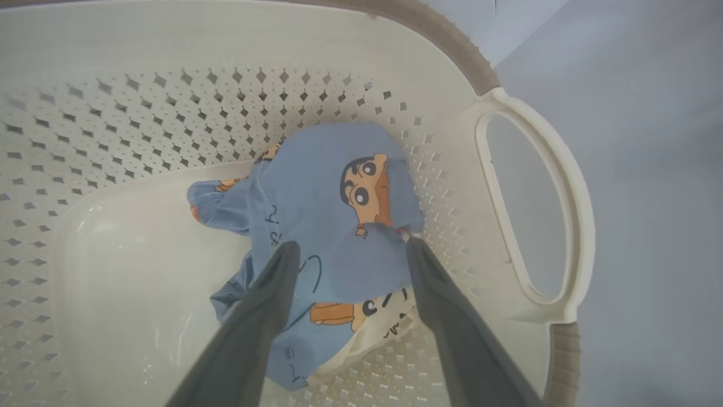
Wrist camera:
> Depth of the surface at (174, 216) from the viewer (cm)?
It's roughly 23.5 cm from the lens.
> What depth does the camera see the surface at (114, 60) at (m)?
About 0.148 m.
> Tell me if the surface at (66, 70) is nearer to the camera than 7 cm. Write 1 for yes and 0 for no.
0
